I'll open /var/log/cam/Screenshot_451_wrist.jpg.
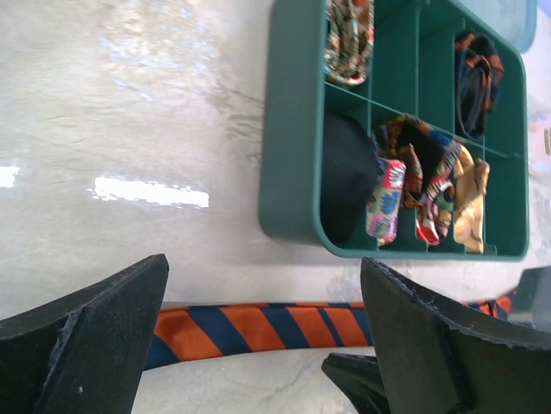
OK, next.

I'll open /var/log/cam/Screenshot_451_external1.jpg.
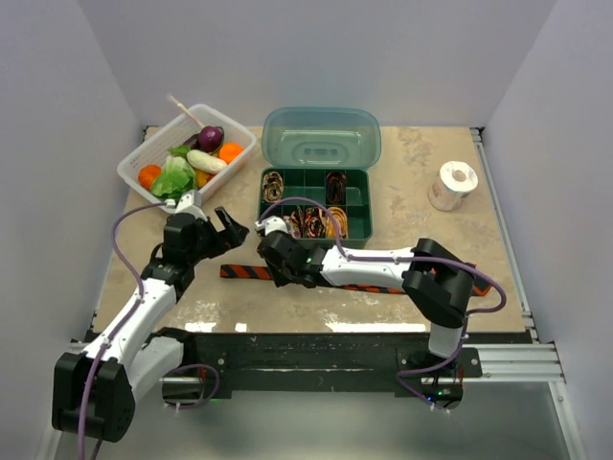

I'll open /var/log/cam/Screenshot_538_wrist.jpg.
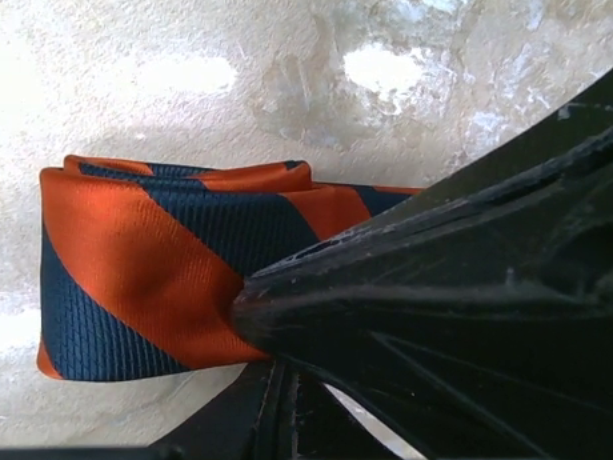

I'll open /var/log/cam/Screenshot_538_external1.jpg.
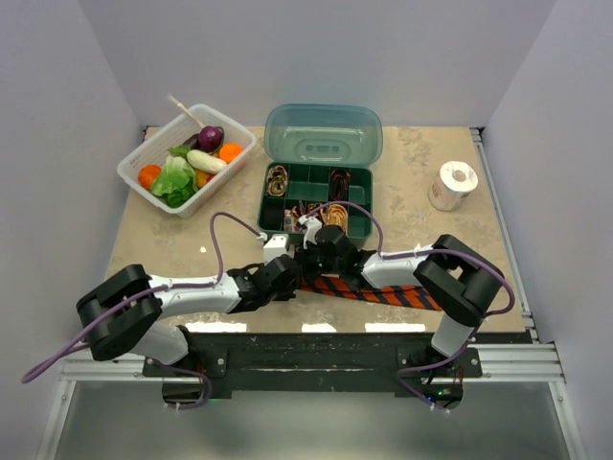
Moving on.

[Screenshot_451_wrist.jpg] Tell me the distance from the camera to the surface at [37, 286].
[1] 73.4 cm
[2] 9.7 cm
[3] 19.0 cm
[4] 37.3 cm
[3]

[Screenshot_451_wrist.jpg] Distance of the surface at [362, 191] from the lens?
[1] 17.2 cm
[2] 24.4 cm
[2]

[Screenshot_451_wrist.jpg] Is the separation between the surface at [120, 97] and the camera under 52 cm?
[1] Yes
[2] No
[1]

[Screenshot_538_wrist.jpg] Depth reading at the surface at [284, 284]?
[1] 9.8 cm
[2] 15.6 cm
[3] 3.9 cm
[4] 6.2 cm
[1]

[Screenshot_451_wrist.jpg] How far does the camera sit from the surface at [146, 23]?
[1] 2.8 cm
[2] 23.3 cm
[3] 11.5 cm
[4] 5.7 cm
[2]

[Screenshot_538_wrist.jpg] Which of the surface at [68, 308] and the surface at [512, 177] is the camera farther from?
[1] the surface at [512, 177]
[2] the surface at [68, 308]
[2]

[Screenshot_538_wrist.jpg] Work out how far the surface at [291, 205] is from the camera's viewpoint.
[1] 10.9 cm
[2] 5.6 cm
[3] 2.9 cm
[1]

